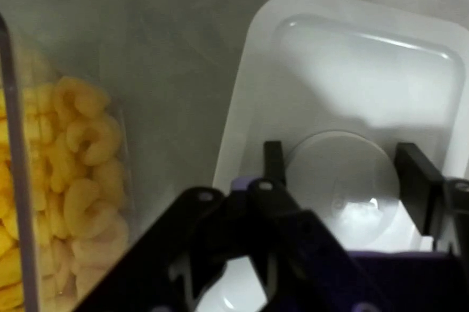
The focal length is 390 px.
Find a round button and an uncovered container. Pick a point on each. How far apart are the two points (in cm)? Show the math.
Round button: at (340, 184), depth ≈ 16.8 cm
Uncovered container: at (17, 141), depth ≈ 16.3 cm
Offset in the image plane ≈ 13.7 cm
Depth offset = 16.8 − 16.3 = 0.5 cm
Total distance = √(offset in the image plane² + depth offset²) = √(13.7² + 0.5²) = 13.7 cm
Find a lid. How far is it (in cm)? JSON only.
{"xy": [377, 72], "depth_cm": 17.2}
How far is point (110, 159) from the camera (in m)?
0.243
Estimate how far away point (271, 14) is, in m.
0.168
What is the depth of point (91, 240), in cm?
22.4
